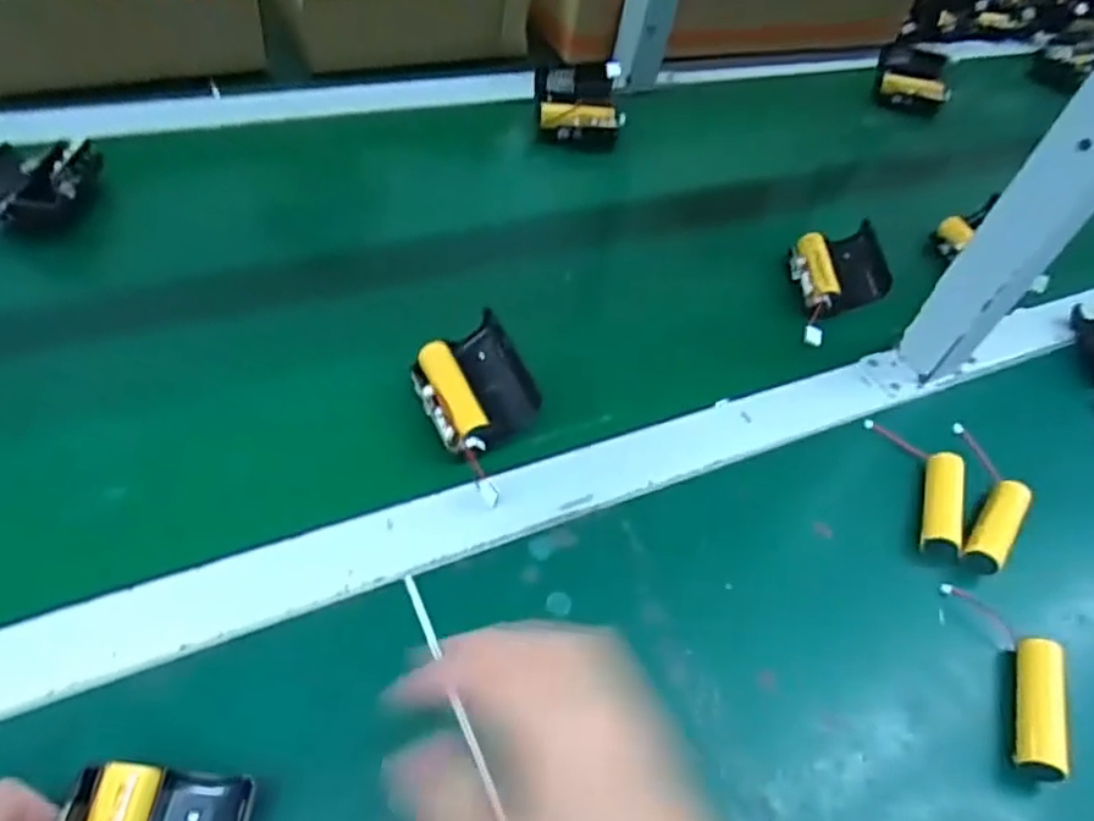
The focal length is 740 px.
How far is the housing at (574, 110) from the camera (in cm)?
70.4
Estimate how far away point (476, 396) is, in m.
0.423
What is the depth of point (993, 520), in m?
0.455
